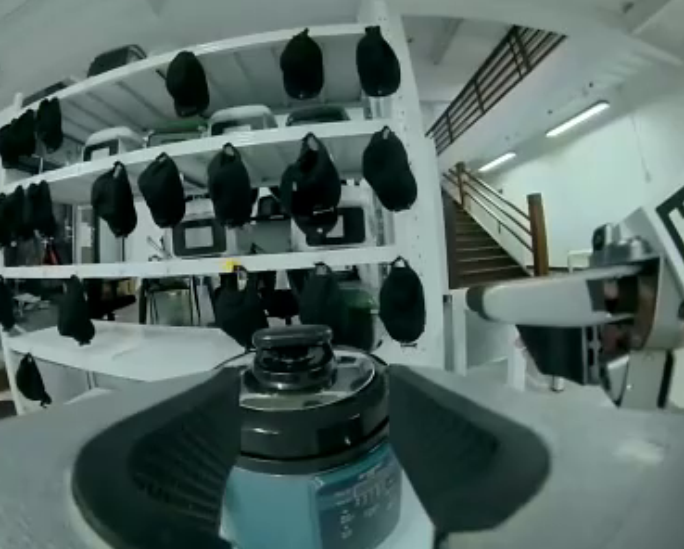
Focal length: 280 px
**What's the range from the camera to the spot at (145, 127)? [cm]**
approximately 128.9 centimetres

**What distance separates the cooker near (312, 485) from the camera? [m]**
approximately 0.231 metres

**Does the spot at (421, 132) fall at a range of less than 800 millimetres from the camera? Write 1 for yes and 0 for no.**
0

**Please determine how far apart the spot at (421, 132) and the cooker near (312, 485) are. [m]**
approximately 1.452 metres

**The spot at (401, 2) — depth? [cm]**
approximately 131.7 centimetres

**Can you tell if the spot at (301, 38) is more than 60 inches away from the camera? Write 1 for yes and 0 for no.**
0

